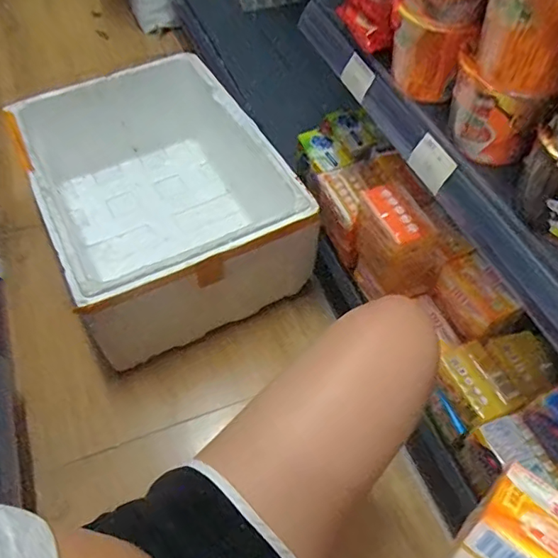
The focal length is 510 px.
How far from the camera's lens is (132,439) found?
2.988 feet

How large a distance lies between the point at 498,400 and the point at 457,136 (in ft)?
1.14

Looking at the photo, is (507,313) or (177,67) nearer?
(507,313)

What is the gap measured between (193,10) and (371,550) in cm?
175.5

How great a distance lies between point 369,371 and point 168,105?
1113 mm

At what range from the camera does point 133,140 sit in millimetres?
1400

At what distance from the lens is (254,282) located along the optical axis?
0.97m

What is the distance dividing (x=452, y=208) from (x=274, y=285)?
44.1 centimetres

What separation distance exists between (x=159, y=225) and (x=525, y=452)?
851 mm

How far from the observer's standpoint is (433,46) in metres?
0.68

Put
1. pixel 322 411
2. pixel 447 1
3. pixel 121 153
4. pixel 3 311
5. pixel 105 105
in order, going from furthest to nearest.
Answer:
pixel 121 153
pixel 105 105
pixel 3 311
pixel 447 1
pixel 322 411

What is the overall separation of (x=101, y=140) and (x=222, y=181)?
0.36 m

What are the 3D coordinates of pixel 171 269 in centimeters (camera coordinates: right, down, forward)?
(-17.6, -1.4, 83.0)

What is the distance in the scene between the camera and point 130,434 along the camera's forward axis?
91.4 centimetres

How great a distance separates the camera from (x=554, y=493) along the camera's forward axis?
1.218ft

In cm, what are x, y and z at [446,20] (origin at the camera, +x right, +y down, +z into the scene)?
(20.1, -31.1, 64.2)

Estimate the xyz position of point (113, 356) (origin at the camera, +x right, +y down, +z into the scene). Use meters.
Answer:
(-0.310, 0.146, 0.929)

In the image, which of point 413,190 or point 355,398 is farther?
point 413,190

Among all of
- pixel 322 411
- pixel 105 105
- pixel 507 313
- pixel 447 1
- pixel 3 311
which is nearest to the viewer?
pixel 322 411

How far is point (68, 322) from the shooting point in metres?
1.03

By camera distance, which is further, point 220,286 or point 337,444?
point 220,286

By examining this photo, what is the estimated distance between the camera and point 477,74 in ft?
1.93

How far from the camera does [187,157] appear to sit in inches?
50.00
